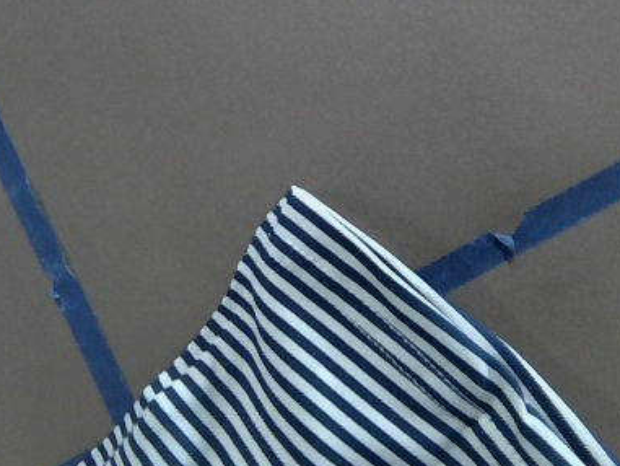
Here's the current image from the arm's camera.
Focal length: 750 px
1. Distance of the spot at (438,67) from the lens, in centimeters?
Roughly 22.7 cm
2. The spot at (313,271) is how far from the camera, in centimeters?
Roughly 22.1 cm
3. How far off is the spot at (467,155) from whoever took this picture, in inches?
Roughly 8.8 in
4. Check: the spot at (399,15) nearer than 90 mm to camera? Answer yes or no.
No
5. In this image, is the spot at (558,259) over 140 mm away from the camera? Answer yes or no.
Yes
